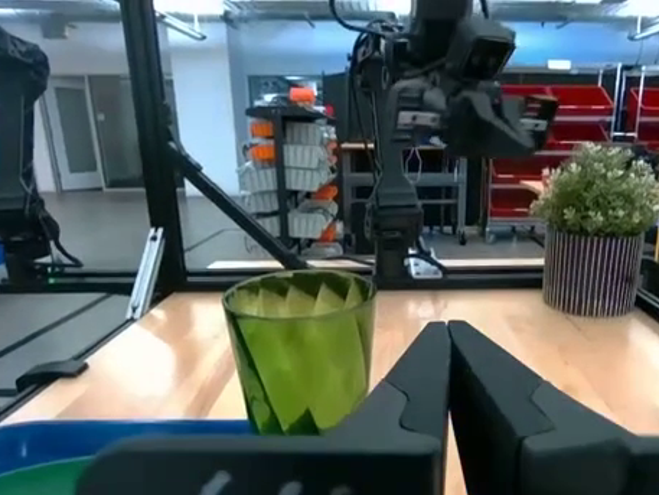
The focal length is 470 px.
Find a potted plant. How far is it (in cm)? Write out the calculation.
Position in the image: (600, 205)
Edge pixels: (564, 310), (616, 148)
Apparent span = √((616 − 564)² + (310 − 148)²) = 170 px
Physical span ≈ 23.2 cm
Depth = focal length × physical span / apparent span = 470 × 23.2 / 170 = 64.1 cm
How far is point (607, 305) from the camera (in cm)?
64.3
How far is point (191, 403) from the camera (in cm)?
44.6
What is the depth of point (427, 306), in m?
0.695
